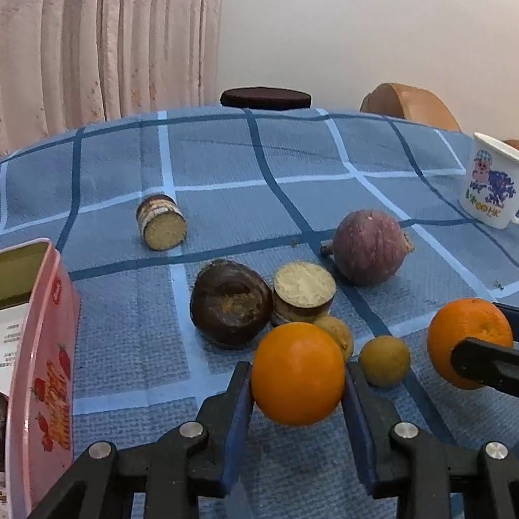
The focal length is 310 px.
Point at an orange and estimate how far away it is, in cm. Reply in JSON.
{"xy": [298, 366], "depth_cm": 10.2}
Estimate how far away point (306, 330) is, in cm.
11.2
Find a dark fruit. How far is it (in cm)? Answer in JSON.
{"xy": [231, 300], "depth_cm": 15.0}
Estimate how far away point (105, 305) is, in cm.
17.0
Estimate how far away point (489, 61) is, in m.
1.667
